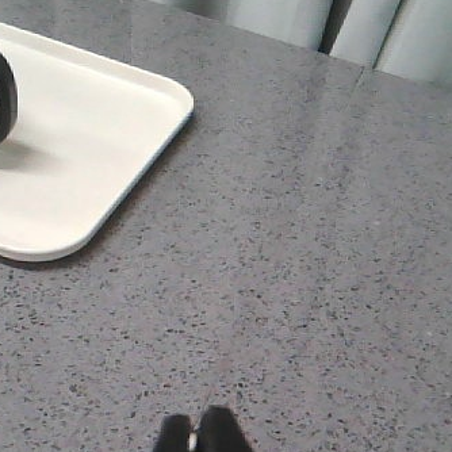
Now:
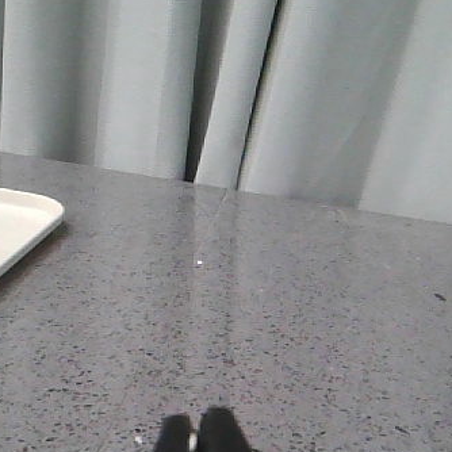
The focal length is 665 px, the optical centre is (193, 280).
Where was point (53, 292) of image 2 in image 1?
[177, 209]
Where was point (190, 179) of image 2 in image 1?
[326, 49]
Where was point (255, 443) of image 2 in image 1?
[340, 413]
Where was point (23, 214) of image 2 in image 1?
[155, 103]
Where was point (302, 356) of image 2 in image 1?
[403, 315]
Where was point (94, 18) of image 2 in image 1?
out of view
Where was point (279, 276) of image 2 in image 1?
[398, 205]
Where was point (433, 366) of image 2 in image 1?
out of view
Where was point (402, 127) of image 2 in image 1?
out of view
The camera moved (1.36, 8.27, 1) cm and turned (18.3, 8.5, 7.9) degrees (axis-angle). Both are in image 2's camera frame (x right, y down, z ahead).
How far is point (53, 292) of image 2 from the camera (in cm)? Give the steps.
In image 1: (177, 209)
Lens distortion: small
With the camera's turn undone = (177, 209) rotated by (-18.3, -8.5, -7.9) degrees = (81, 434)
Parallax in y = 434 - 292 = 142 px
Pixels from centre = 434 - 280 = 154 px
Depth = (focal length * move down - pixels from centre * move ahead) / parallax = (665 * 8.27 - 154 * 1) / 142 = (5499.55 - 154) / 142 = 5345.55 / 142 = 37.6 cm
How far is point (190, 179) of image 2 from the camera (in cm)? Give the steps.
In image 1: (326, 49)
Lens distortion: small
With the camera's turn undone = (326, 49) rotated by (-18.3, -8.5, -7.9) degrees = (204, 263)
Parallax in y = 263 - 179 = 84 px
Pixels from centre = 263 - 280 = -17 px
Depth = (focal length * move down - pixels from centre * move ahead) / parallax = (665 * 8.27 - (-17) * 1) / 84 = (5499.55 - (-17)) / 84 = 5516.55 / 84 = 65.7 cm
